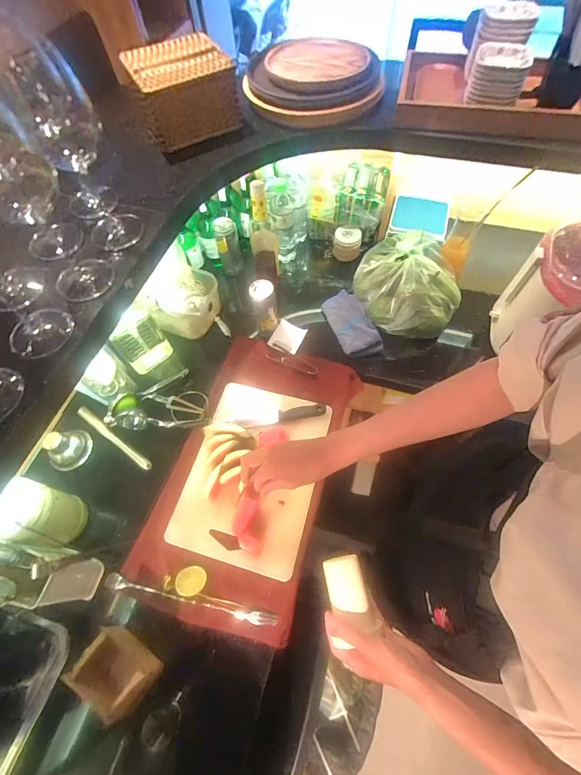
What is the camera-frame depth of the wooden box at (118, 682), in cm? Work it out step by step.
Opposite edges: (141, 641), (87, 705)
Real size across the view ≈ 12.6 cm
Apparent size = √((141 − 87)² + (705 − 641)²) = 84 px
Focal length ≈ 340 px
Distance from the camera = focal length × real size ÷ apparent size = 340 × 12.6 ÷ 84 = 51.0 cm
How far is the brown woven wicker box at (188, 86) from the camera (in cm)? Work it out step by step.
Opposite edges: (168, 39), (206, 141)
Real size across the view ≈ 20.7 cm
Apparent size = √((206 − 168)² + (141 − 39)²) = 109 px
Distance from the camera = focal length × real size ÷ apparent size = 340 × 20.7 ÷ 109 = 64.6 cm
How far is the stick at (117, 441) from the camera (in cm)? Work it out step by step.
Opposite edges: (78, 409), (151, 469)
Real size across the view ≈ 19.9 cm
Apparent size = √((151 − 78)² + (469 − 409)²) = 94 px
Distance from the camera = focal length × real size ÷ apparent size = 340 × 19.9 ÷ 94 = 72.0 cm
